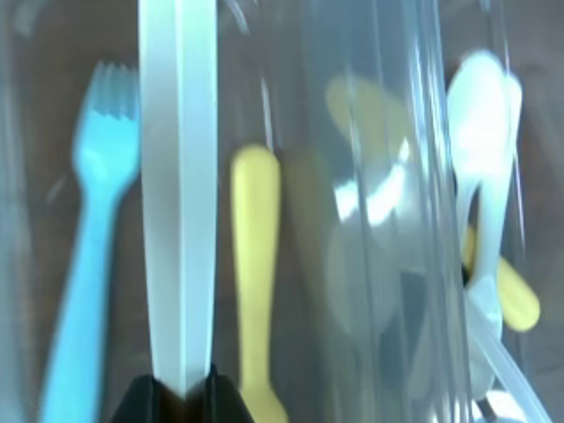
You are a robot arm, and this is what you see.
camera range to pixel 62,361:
22.4 centimeters.
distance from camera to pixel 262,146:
26.5 centimeters.
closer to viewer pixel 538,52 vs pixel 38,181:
Pixel 38,181.
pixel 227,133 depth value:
25.8 centimeters.
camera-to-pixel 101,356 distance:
23.2 centimeters.
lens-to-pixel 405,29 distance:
28.6 centimeters.
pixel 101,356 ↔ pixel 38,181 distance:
7.8 centimeters.
